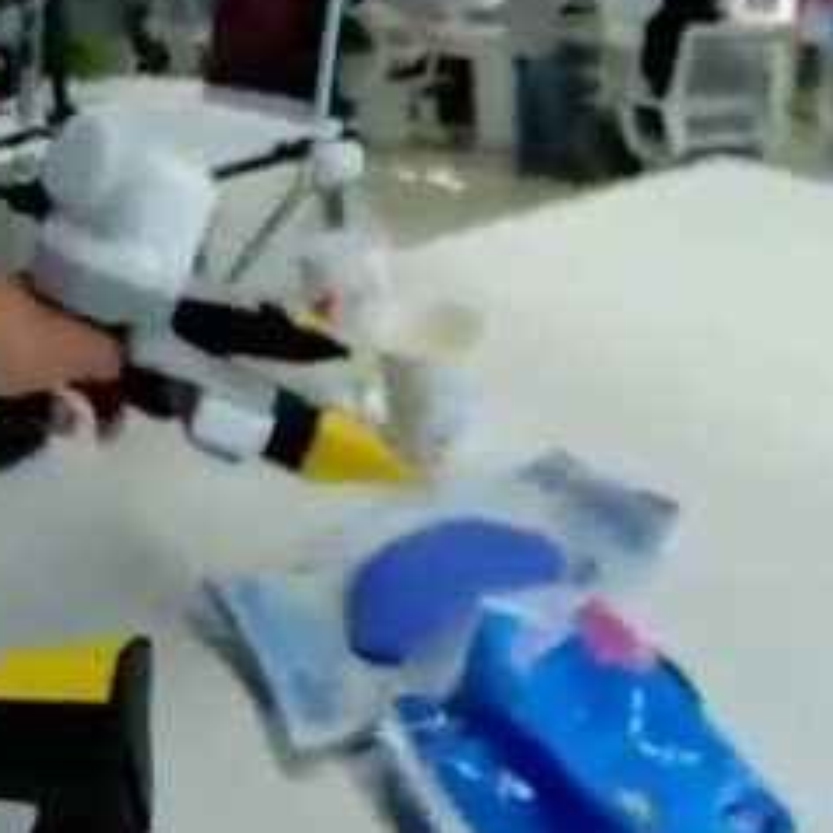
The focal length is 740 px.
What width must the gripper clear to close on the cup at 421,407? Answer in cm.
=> 4.9
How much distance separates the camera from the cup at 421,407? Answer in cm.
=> 41.6
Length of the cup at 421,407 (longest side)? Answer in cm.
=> 10.3
